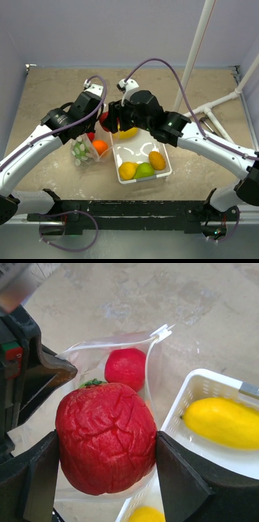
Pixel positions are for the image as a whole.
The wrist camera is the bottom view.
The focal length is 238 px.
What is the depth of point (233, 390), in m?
0.299
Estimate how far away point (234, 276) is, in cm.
41.2
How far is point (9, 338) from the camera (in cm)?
10.8
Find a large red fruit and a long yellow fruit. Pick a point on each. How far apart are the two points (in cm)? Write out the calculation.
Large red fruit: at (104, 424), depth ≈ 12.3 cm
Long yellow fruit: at (231, 421), depth ≈ 30.7 cm
Gap across the image ≈ 16.1 cm
Depth gap = 30.7 - 12.3 = 18.4 cm
Distance = sqrt(gap across the image^2 + depth gap^2) = sqrt(16.1^2 + 18.4^2) = 24.4 cm
